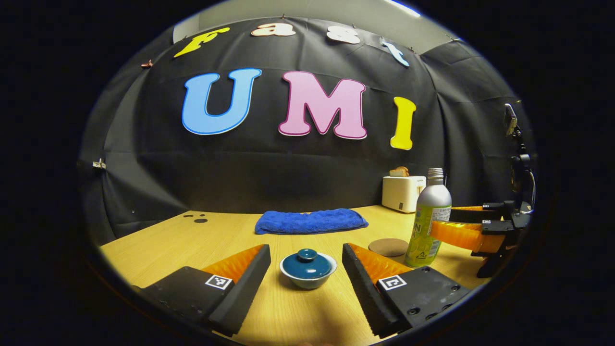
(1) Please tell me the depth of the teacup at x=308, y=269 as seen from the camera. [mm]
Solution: Approximately 157 mm.
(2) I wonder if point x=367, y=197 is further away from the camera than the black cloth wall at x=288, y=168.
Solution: Yes.
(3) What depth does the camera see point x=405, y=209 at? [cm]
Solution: Approximately 51.0 cm.
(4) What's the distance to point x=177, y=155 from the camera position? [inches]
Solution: Approximately 17.6 in.
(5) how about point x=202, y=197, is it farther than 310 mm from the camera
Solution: Yes.
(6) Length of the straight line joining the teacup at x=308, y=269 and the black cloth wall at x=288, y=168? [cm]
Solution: Approximately 43.5 cm.
